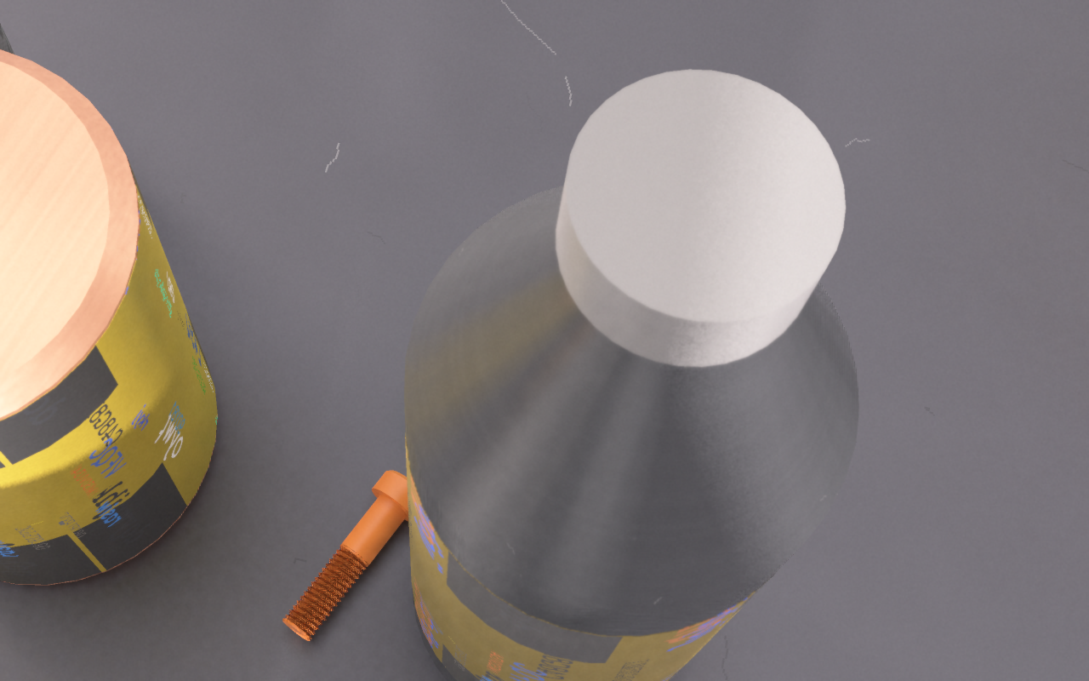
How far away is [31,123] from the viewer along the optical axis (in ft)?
0.824

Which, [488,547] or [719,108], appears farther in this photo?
[488,547]

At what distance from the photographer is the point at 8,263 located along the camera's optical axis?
24.2cm

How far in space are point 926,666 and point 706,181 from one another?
214 millimetres

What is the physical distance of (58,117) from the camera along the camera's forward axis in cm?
25.2

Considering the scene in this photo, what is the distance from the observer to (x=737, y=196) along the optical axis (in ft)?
0.520

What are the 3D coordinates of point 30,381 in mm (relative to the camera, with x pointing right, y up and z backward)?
(-82, -7, -237)

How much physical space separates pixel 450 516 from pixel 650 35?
0.222m

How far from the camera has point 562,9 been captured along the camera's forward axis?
39.7 cm

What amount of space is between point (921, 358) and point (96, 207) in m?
0.208

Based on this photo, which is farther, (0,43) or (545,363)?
(0,43)

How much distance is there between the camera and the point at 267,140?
1.235 ft

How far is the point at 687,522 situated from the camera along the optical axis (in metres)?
0.191

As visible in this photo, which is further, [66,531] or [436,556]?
[66,531]

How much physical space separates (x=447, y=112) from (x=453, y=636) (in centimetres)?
15.6

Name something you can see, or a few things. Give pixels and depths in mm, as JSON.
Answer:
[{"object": "bolt", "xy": [352, 555], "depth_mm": 331}]

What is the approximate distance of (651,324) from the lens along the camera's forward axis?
0.156 metres

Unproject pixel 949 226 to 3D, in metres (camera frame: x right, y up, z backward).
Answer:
(0.104, 0.029, -0.382)
